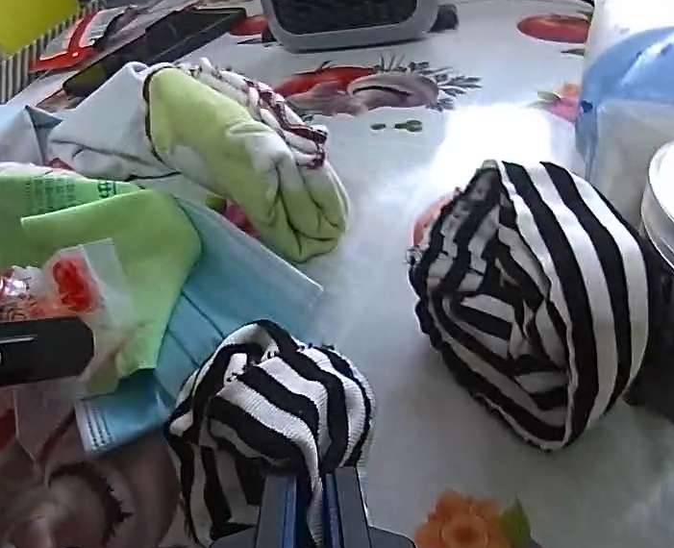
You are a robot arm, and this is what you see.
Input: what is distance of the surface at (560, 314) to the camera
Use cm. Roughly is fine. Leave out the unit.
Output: 13
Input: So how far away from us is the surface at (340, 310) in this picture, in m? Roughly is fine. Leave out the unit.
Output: 0.20
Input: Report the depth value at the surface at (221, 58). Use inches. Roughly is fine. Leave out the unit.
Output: 16
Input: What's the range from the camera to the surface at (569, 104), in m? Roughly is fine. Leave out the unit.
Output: 0.29
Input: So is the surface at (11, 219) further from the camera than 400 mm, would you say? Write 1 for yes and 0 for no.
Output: 0
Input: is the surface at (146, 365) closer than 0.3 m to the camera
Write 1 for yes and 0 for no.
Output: 1
